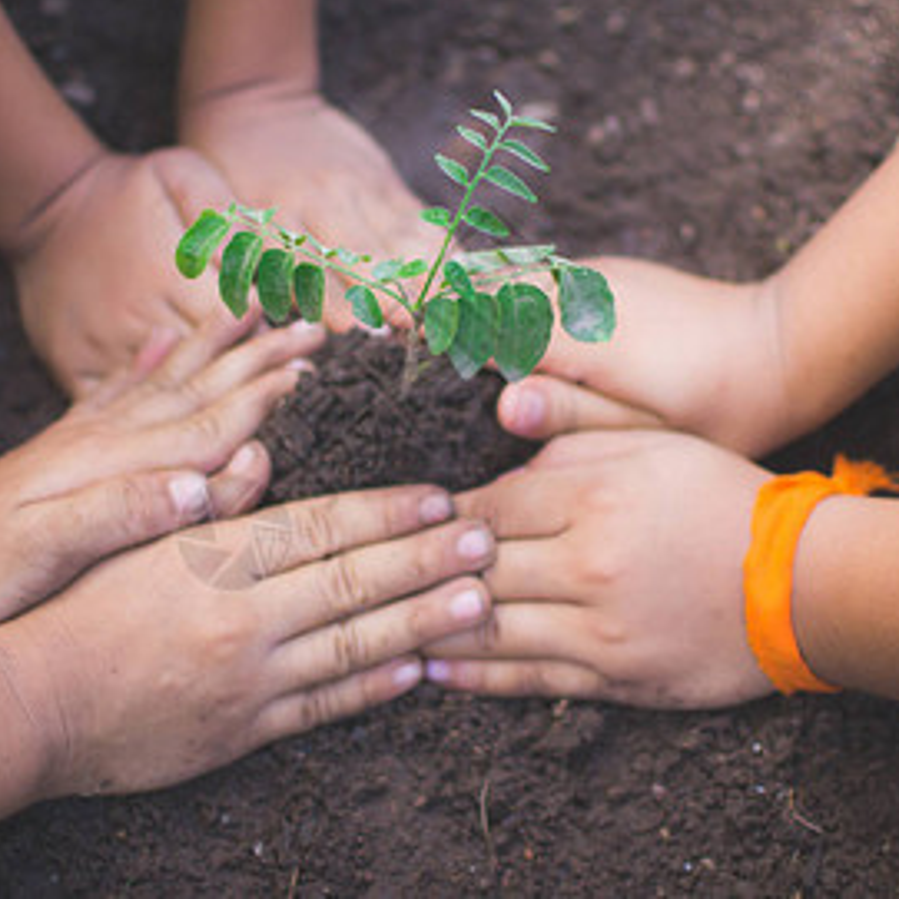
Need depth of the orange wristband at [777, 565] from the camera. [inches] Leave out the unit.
16

